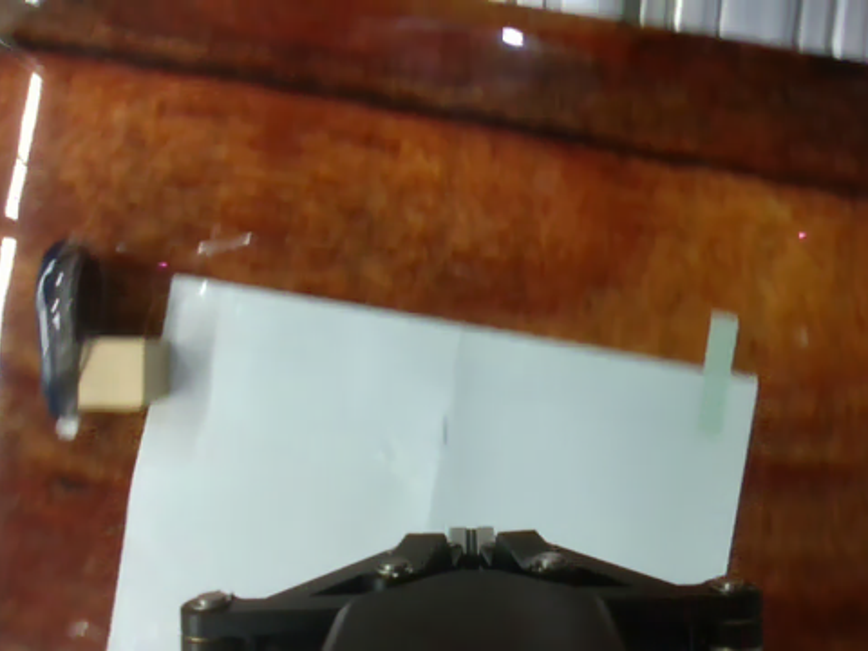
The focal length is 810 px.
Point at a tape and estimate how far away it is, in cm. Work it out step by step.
Location: (724, 322)
Endpoints: (708, 432), (726, 313)
Size in pixels = √((726 - 708)² + (432 - 313)²) = 120 px
Real size ≈ 6.0 cm
Distance from the camera = focal length · real size / size in pixels = 810 · 6.0 / 120 = 40.5 cm
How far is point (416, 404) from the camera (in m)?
0.410
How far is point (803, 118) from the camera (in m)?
0.407
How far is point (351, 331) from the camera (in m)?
0.410
